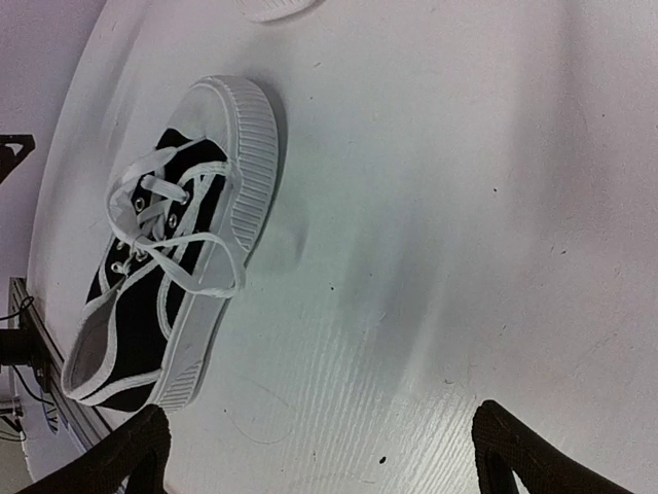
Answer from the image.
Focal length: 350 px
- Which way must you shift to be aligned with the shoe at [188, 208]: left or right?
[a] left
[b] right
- a
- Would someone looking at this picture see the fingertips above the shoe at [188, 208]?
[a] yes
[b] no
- b
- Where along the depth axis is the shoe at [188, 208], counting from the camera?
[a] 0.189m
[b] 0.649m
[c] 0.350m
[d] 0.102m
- a
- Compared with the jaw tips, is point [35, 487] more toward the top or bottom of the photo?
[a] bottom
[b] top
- a
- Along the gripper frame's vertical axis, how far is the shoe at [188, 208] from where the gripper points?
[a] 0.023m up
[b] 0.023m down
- a
